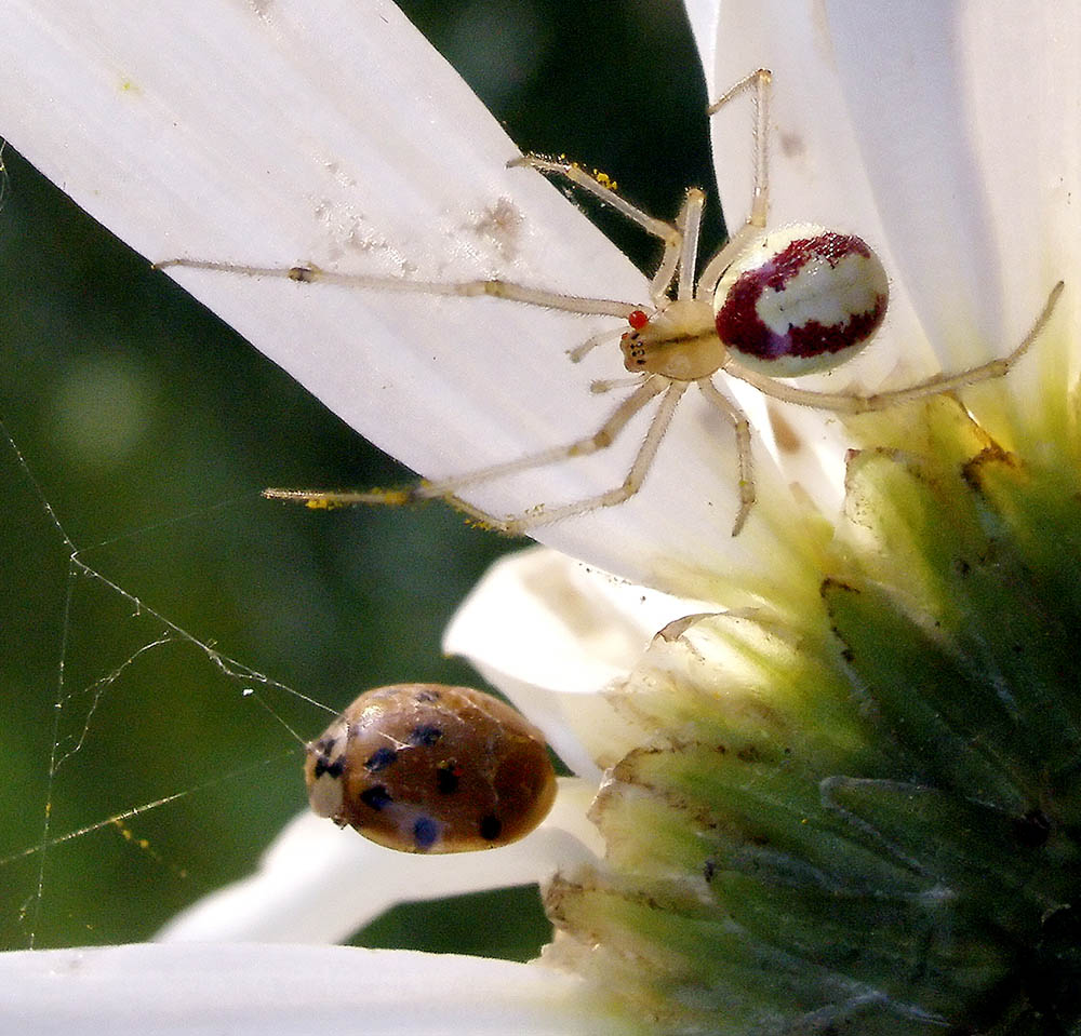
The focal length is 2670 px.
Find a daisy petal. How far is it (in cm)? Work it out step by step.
Position in the image: (372, 879)
Edges: (158, 934), (596, 834)
Apparent size = √((596 − 158)² + (934 − 834)²) = 449 px
True size ≈ 1.3 cm
Distance from the camera = focal length × true size / apparent size = 2670 × 1.3 / 449 = 7.7 cm
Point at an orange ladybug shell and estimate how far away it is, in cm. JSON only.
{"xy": [431, 770], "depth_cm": 6.5}
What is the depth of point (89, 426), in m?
0.093
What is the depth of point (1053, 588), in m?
0.063
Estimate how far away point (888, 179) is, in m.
0.066
